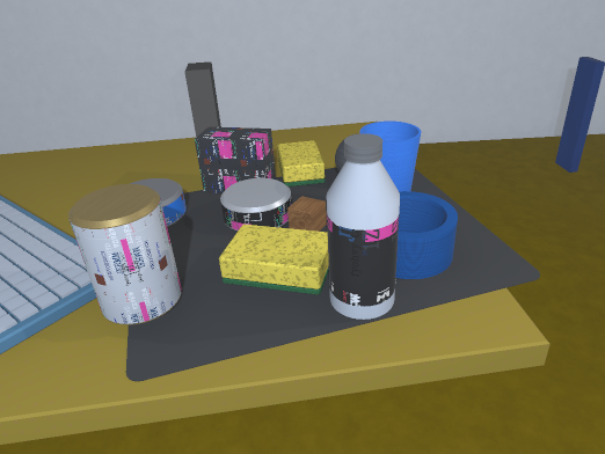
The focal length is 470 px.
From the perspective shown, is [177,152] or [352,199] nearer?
[352,199]

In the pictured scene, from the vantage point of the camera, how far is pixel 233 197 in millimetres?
563

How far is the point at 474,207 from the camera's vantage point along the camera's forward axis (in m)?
2.23

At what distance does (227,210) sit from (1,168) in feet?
1.50

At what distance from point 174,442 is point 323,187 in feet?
3.15

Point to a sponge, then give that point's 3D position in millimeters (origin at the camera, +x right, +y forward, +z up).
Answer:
[276,258], at (-25, 458, -30)

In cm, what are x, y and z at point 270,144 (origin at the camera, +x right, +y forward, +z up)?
(-4.3, 63.6, 11.2)

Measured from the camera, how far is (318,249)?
0.47 m

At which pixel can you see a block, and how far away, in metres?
[307,214], 0.530 metres

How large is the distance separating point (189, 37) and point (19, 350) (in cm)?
248.8

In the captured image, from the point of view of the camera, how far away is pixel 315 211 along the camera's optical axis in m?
0.53

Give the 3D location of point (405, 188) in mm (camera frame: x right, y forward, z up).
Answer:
(118, 538, 45)

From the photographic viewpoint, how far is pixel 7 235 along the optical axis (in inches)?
21.82

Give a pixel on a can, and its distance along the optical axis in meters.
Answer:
(256, 203), 0.548 meters

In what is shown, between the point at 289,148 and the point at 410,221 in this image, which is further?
the point at 289,148

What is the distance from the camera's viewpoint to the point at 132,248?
1.295ft

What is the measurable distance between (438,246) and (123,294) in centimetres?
29.0

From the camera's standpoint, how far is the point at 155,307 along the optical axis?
432 millimetres

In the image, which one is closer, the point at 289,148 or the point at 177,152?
the point at 289,148

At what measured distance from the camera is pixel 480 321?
415mm
